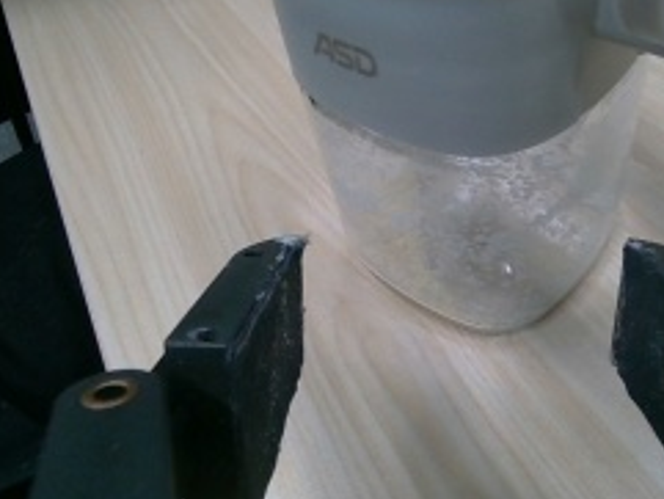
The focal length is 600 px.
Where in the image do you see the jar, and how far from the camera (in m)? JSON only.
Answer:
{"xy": [467, 125], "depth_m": 0.109}

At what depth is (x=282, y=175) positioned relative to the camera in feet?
0.739

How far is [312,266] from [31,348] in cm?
19.5

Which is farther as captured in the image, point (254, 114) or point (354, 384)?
point (254, 114)

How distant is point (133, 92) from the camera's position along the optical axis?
282 millimetres

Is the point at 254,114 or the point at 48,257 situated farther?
the point at 48,257

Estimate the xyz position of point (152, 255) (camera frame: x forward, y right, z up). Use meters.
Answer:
(0.214, -0.061, -0.002)

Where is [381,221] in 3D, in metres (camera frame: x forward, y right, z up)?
(0.155, 0.013, 0.007)

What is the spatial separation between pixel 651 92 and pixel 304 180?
134mm

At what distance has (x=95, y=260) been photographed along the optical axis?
0.218 meters

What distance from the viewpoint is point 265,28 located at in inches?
11.63

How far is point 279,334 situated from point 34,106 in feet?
0.830

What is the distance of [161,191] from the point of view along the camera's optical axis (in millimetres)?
234

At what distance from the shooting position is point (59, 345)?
31.9 centimetres

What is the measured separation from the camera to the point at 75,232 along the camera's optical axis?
0.229 metres

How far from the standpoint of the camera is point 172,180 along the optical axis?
23.6 cm

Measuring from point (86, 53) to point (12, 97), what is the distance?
104.4cm

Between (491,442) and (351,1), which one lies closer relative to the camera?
(351,1)
